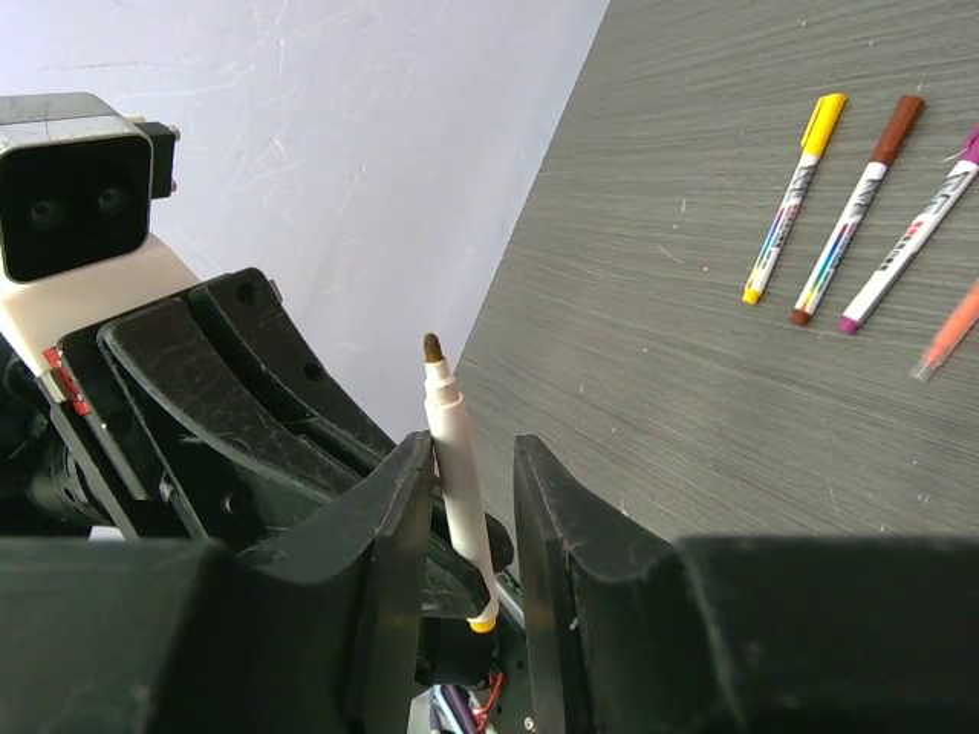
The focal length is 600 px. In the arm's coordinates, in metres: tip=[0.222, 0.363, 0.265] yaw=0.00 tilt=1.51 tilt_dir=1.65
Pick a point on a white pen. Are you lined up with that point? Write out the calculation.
White pen: pixel (450, 424)
Spot straight below the gripper: (920, 592)
Offset right in the image ≈ 0.009 m, after correcting for the viewing angle (in raw pixels, the point is left of the landing spot)
Offset up in the image ≈ -0.002 m
Image right, in the arm's axes = (cos(yaw), sin(yaw)) = (cos(0.00), sin(0.00)) = (1.000, 0.000)
Image up, in the arm's axes = (-sin(yaw), cos(yaw)) = (0.000, 1.000)
Move = offset right × image right + offset up × image up = 0.009 × (1.000, 0.000) + (-0.002) × (0.000, 1.000) = (0.009, -0.002) m
New position = tip + move = (0.222, 0.363) + (0.009, -0.002) = (0.231, 0.361) m
Length of the move = √(0.009² + (-0.002)²) = 0.009 m
Lined up (within 0.02 m)? 0.009 < 0.02, so yes
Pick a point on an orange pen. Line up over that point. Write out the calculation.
Orange pen: pixel (964, 317)
Spot straight below the gripper: (920, 592)
Offset right in the image ≈ 0.067 m
Offset up in the image ≈ 0.112 m
Image right, in the arm's axes = (cos(yaw), sin(yaw)) = (cos(0.00), sin(0.00)) = (1.000, 0.000)
Image up, in the arm's axes = (-sin(yaw), cos(yaw)) = (0.000, 1.000)
Move = offset right × image right + offset up × image up = 0.067 × (1.000, 0.000) + 0.112 × (0.000, 1.000) = (0.067, 0.112) m
New position = tip + move = (0.222, 0.363) + (0.067, 0.112) = (0.289, 0.475) m
Length of the move = √(0.067² + 0.112²) = 0.131 m
Lined up before the move (within 0.02 m)? 0.131 ≥ 0.02, so no
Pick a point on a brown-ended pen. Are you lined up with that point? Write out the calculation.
Brown-ended pen: pixel (909, 107)
Spot straight below the gripper: (920, 592)
Offset right in the image ≈ 0.095 m
Offset up in the image ≈ 0.240 m
Image right, in the arm's axes = (cos(yaw), sin(yaw)) = (cos(0.00), sin(0.00)) = (1.000, 0.000)
Image up, in the arm's axes = (-sin(yaw), cos(yaw)) = (0.000, 1.000)
Move = offset right × image right + offset up × image up = 0.095 × (1.000, 0.000) + 0.240 × (0.000, 1.000) = (0.095, 0.240) m
New position = tip + move = (0.222, 0.363) + (0.095, 0.240) = (0.317, 0.603) m
Length of the move = √(0.095² + 0.240²) = 0.258 m
Lined up (within 0.02 m)? 0.258 ≥ 0.02, so no
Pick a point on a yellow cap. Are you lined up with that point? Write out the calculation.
Yellow cap: pixel (828, 110)
Spot straight below the gripper: (920, 592)
Offset right in the image ≈ 0.062 m, after correcting for the viewing angle (in raw pixels, the point is left of the landing spot)
Offset up in the image ≈ 0.278 m
Image right, in the arm's axes = (cos(yaw), sin(yaw)) = (cos(0.00), sin(0.00)) = (1.000, 0.000)
Image up, in the arm's axes = (-sin(yaw), cos(yaw)) = (0.000, 1.000)
Move = offset right × image right + offset up × image up = 0.062 × (1.000, 0.000) + 0.278 × (0.000, 1.000) = (0.062, 0.278) m
New position = tip + move = (0.222, 0.363) + (0.062, 0.278) = (0.284, 0.641) m
Length of the move = √(0.062² + 0.278²) = 0.285 m
Lined up (within 0.02 m)? 0.285 ≥ 0.02, so no
